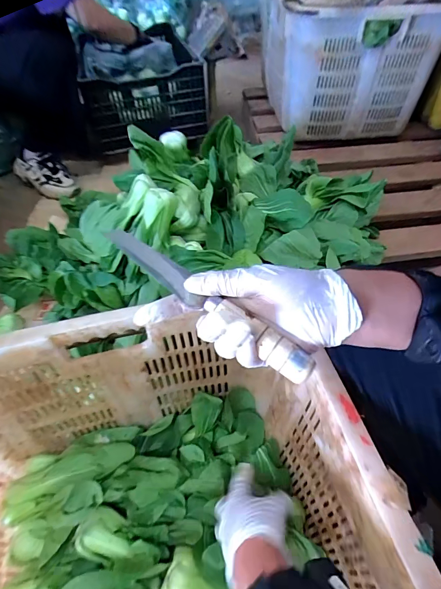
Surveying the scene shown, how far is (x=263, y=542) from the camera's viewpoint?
31.4 cm

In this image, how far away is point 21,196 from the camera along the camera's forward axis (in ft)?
3.720

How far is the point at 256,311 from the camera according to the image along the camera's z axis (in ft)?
0.864

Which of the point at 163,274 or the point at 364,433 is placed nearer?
the point at 163,274

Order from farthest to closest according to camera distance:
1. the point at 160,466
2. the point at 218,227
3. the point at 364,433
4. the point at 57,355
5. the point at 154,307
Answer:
1. the point at 218,227
2. the point at 160,466
3. the point at 57,355
4. the point at 364,433
5. the point at 154,307

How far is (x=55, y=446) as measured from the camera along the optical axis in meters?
0.554

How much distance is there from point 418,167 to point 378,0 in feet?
1.438

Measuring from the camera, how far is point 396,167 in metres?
1.034

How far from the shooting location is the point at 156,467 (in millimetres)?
532

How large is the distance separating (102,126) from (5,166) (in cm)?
36.8

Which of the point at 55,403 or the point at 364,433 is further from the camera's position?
the point at 55,403

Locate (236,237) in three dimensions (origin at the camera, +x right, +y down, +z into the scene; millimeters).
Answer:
(28, -99, 597)

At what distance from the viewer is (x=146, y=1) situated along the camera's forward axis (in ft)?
5.773

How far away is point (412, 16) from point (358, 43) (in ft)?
0.421

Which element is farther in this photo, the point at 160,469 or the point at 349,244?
the point at 349,244

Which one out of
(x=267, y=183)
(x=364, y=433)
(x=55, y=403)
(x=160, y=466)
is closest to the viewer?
(x=364, y=433)

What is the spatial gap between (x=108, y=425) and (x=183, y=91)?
951 millimetres

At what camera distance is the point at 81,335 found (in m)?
0.403

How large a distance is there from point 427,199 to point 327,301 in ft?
2.754

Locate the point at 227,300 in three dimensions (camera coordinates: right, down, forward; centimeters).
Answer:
(0.5, 0.5, 26.9)

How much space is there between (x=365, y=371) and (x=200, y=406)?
11.93 inches

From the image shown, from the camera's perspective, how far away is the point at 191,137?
1.143m

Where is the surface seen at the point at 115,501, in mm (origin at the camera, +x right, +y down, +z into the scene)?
(-157, 308, 512)
